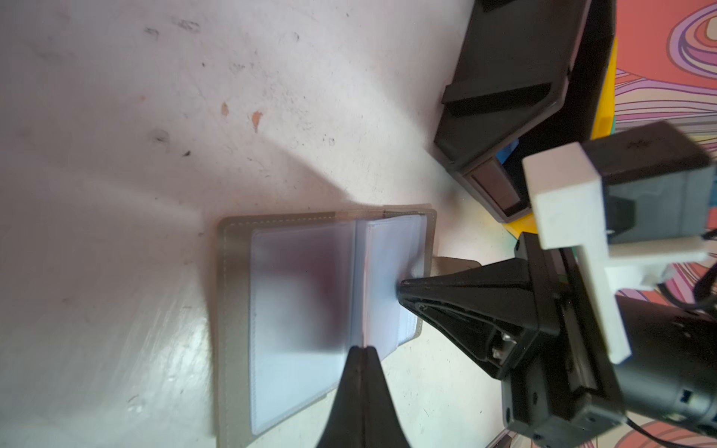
Can you see whether point <113, 111> or point <254, 274> is farther from the camera?
Answer:
point <254, 274>
Can you see whether point <358, 219> or point <534, 186> is farther from the camera?
Answer:
point <358, 219>
what depth is point <124, 241> at
Measure in mm. No need to be exact.
Answer:
85 mm
